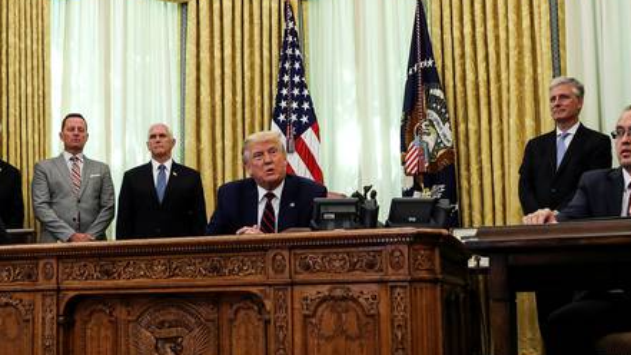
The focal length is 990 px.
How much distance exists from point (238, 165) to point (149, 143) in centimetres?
105

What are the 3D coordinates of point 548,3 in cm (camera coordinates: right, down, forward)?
(158, -118, 680)

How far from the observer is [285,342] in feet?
12.4

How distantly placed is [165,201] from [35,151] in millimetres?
1788

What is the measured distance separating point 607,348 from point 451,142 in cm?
333

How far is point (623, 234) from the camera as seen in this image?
3.50 m

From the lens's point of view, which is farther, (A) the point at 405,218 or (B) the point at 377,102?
(B) the point at 377,102

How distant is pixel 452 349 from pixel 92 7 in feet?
16.7

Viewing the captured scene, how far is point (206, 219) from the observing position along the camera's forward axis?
6.91m

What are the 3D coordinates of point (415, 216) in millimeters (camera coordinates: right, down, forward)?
(424, 167, 4234)

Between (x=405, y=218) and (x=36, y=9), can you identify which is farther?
(x=36, y=9)

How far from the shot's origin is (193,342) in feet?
13.0

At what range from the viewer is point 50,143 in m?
7.86

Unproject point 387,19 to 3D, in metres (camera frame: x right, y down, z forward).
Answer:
(0.53, -1.17, 7.40)

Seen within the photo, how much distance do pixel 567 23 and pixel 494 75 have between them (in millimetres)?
591

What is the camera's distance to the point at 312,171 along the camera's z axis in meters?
7.07

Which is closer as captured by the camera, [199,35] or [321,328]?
[321,328]

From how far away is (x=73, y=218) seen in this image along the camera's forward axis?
267 inches

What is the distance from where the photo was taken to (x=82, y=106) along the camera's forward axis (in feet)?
26.1

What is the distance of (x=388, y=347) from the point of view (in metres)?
3.64

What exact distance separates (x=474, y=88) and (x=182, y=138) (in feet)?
7.46
